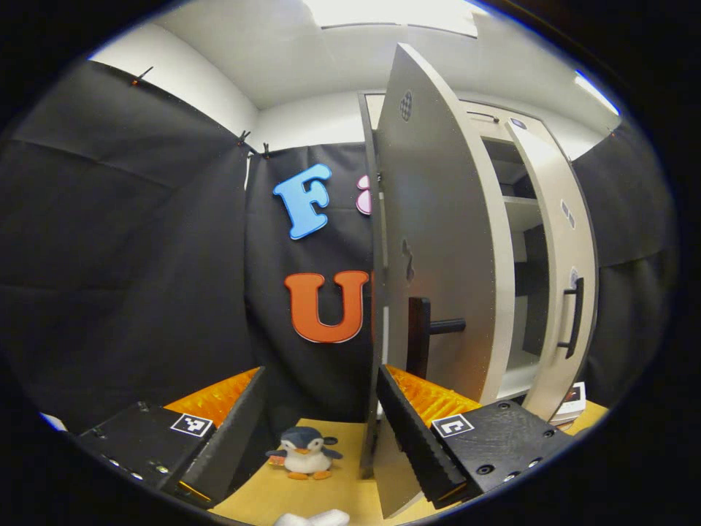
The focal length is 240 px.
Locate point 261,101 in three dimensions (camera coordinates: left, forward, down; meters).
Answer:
(0.659, 1.343, -1.480)

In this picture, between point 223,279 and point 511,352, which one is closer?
point 511,352

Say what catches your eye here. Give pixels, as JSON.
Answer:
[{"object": "toy penguin", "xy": [304, 453]}]

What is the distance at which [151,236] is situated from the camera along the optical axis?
1.490 feet

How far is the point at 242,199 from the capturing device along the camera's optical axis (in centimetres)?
85.8

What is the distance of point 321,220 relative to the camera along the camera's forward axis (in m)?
0.922

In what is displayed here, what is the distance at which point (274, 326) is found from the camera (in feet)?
2.863

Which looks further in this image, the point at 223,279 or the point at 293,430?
the point at 223,279

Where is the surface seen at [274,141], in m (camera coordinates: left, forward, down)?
(0.476, 1.278, -0.912)

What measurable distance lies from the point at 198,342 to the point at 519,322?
0.985 m

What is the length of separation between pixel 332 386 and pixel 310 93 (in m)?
2.133

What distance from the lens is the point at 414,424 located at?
0.250 feet

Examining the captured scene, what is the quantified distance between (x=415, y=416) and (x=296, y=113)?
1.864 m

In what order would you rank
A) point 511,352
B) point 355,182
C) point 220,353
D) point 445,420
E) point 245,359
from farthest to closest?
1. point 355,182
2. point 245,359
3. point 220,353
4. point 511,352
5. point 445,420

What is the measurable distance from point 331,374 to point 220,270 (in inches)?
24.77

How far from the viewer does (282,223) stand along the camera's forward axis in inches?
36.95

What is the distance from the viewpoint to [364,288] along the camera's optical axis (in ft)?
2.877

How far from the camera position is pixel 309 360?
85.9cm
